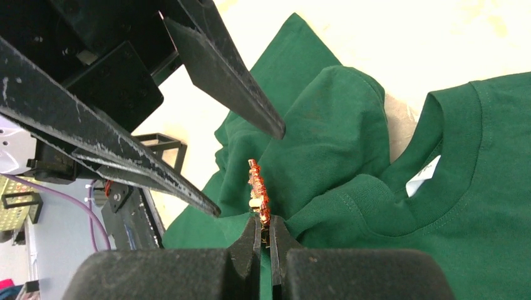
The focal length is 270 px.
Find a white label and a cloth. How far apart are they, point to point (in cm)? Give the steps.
White label: pixel (424, 175), depth ≈ 17.8 cm
Cloth: pixel (340, 199), depth ≈ 15.9 cm
Difference in the image plane ≈ 6.2 cm
Depth difference = 17.8 − 15.9 = 1.9 cm
Distance = √(difference in the image plane² + depth difference²) = √(6.2² + 1.9²) = 6.5 cm
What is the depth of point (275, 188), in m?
0.178
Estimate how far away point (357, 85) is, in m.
0.211
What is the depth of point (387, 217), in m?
0.168
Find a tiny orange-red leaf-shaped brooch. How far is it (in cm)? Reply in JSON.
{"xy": [258, 201], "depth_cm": 13.5}
